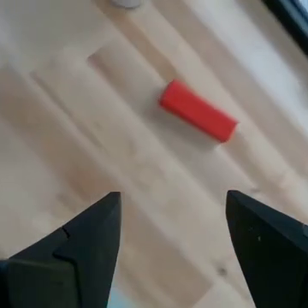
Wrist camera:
How wide is the red block seen at <198, 109>, so I know how far to open the claw?
Options: 0.106 m | 0.028 m | 0.054 m
=> 0.028 m
what is distance of the red block seen at <198, 109> to the camera
Options: 0.270 m | 0.433 m | 0.168 m
=> 0.270 m
From the image, estimate how long the red block seen at <198, 109> really is.
Options: 0.079 m | 0.155 m
=> 0.079 m
